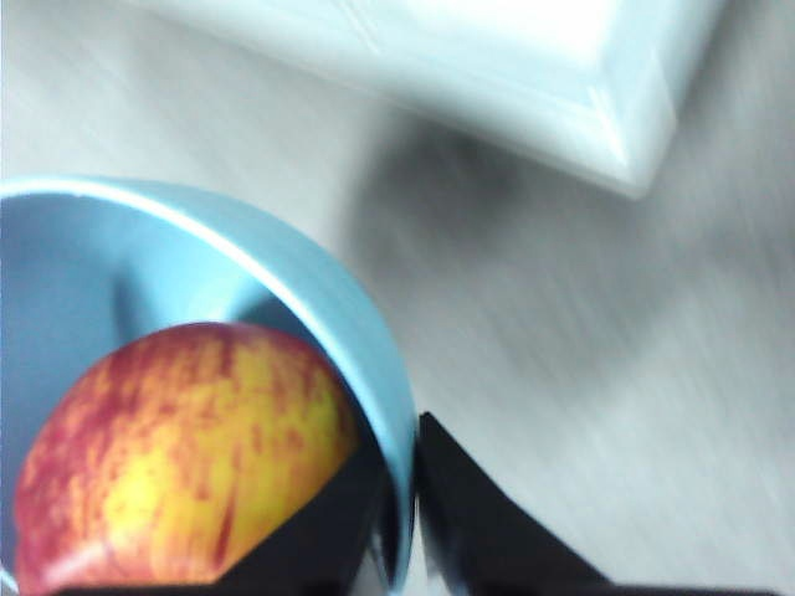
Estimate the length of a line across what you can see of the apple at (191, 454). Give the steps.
True size ≈ 5.8 cm
Edges: (22, 467), (355, 443)
Size in pixels = sqrt((355 - 22)^2 + (467 - 443)^2) = 334 px
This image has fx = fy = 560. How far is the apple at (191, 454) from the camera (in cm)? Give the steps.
Depth = focal length * true size / size in pixels = 560 * 5.8 / 334 = 9.7 cm
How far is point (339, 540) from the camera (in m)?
0.07
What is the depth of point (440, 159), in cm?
19.3
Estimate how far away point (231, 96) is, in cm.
22.8
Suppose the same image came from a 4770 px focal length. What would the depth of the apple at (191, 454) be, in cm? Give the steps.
Depth = focal length * true size / size in pixels = 4770 * 5.8 / 334 = 82.8 cm
